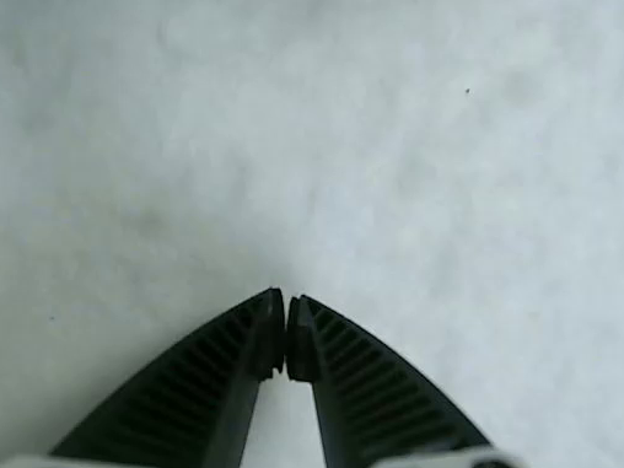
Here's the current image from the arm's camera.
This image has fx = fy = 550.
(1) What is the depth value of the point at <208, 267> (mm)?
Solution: 135 mm
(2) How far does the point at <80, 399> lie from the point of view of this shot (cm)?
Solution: 13.1 cm
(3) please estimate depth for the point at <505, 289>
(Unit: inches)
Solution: 5.5 in
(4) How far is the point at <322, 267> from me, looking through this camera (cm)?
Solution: 13.7 cm
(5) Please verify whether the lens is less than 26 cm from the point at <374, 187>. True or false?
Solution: true
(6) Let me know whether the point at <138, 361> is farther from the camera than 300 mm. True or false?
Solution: false
